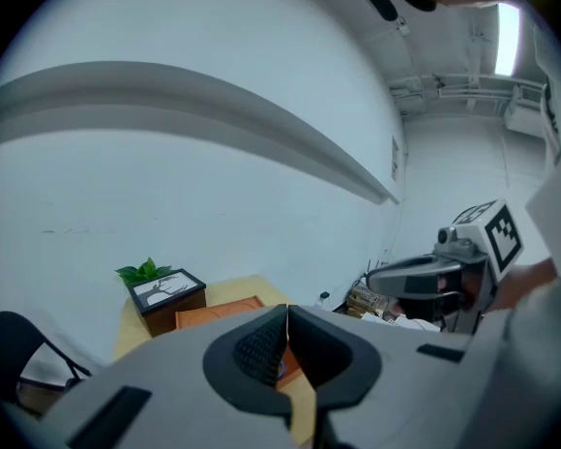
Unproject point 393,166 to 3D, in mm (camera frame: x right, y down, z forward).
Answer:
(1436, -766, 1528)

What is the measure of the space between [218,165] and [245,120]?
0.806ft

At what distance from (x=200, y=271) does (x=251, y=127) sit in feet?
2.215

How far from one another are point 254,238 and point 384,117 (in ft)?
6.288

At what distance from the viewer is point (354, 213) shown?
4.259 ft

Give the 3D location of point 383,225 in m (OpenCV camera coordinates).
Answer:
(1.622, 0.005, 2.001)

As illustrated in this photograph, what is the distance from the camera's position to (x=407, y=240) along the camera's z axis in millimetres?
1943

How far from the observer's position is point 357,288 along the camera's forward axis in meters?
1.495

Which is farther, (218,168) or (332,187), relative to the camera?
(332,187)

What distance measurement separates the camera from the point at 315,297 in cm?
113.8

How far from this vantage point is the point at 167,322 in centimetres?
30.0

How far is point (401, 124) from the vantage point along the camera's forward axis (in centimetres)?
185.1

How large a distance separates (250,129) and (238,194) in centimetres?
30.7

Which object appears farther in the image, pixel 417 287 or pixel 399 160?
pixel 399 160

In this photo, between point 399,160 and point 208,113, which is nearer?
point 208,113

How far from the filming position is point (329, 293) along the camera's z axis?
1188 mm

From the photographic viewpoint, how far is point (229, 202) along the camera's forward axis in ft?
1.982

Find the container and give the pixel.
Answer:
[221,315]
